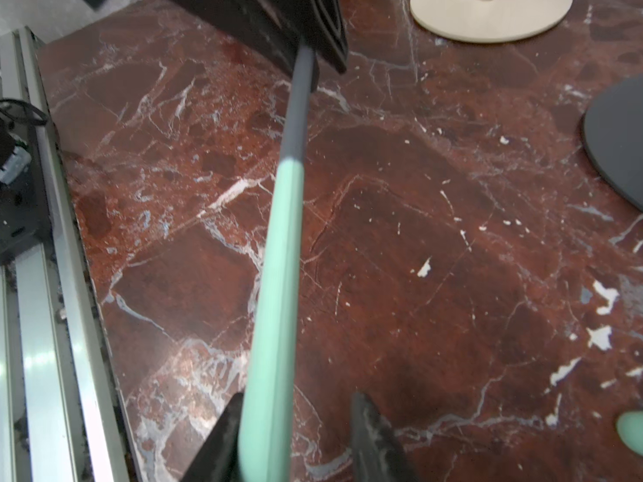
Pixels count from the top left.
Relative to the camera, the spot at <81, 72> sits at a depth of thirteen inches.
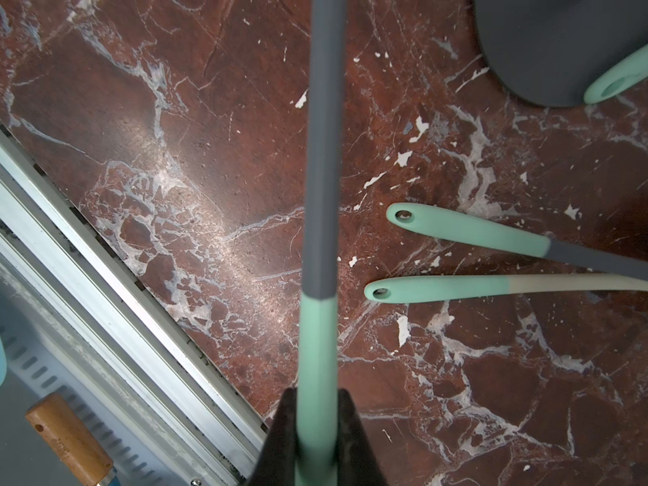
Relative to the camera, the spot at <422, 367> sits at a depth of ten inches.
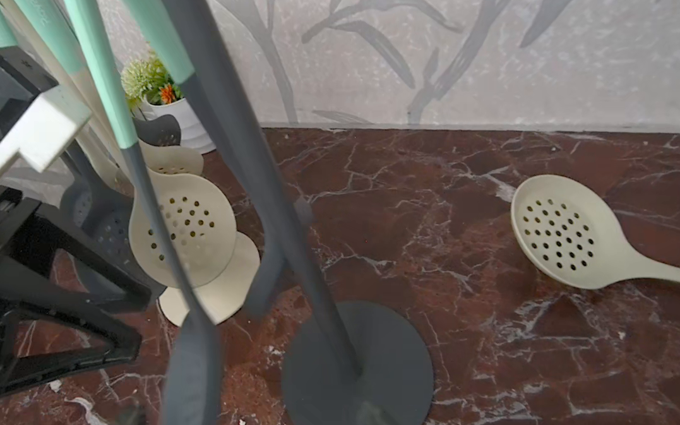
Relative to the camera, the spot at <458, 163> sits at a depth of twenty-two inches.
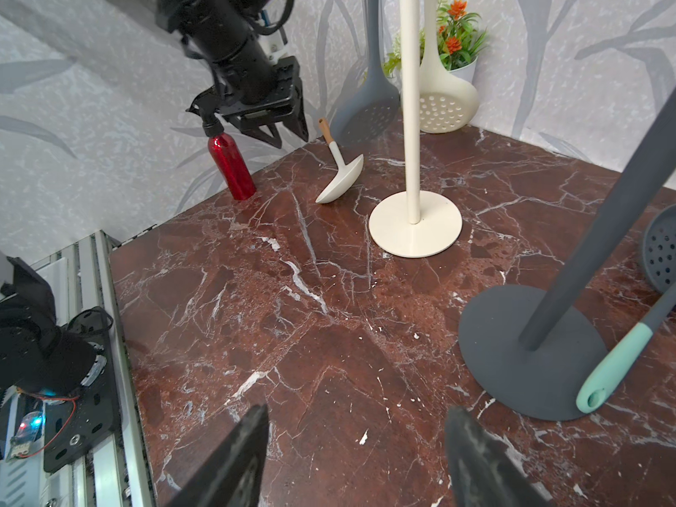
Relative to the camera, the cream utensil rack @ <410, 110> sits at a depth of thirteen inches.
